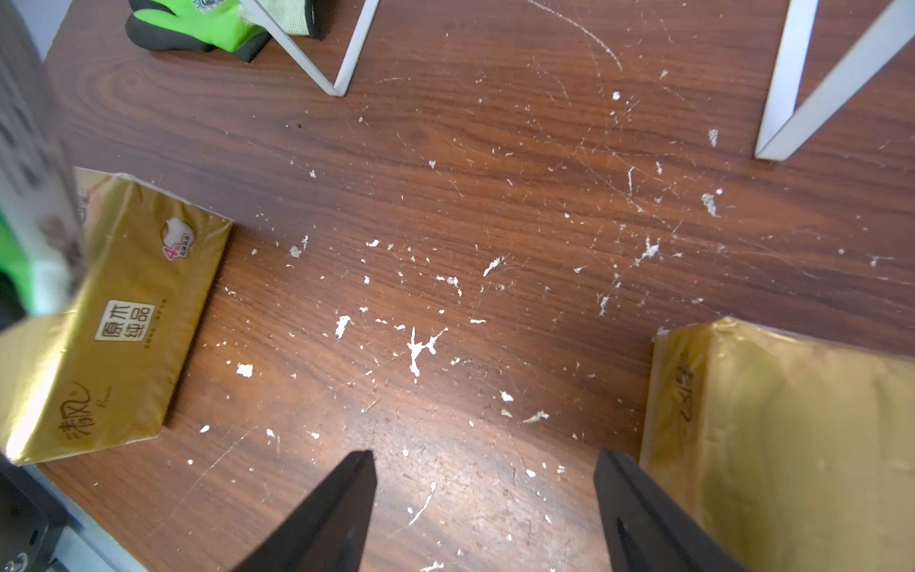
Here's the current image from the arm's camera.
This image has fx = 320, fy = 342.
The along-axis distance from the fingertips to the gold tissue box @ [93, 362] works out to 92 millimetres.
Laterally, the gold tissue box @ [93, 362] lies away from the gripper tips by 238 millimetres to the left.
